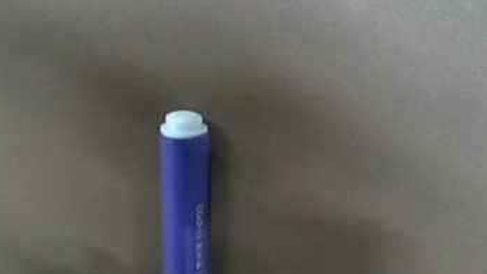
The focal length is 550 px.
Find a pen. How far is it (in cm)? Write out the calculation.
Pixel: (185, 266)
Opposite edges: (163, 269), (209, 269)
Size in the image = 209 - 163 = 46 px
Actual size ~ 1.5 cm
Distance from the camera = focal length * actual size / size in the image = 550 * 1.5 / 46 = 17.9 cm
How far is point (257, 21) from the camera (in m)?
0.172
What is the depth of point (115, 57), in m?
0.177
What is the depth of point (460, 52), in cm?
17.0
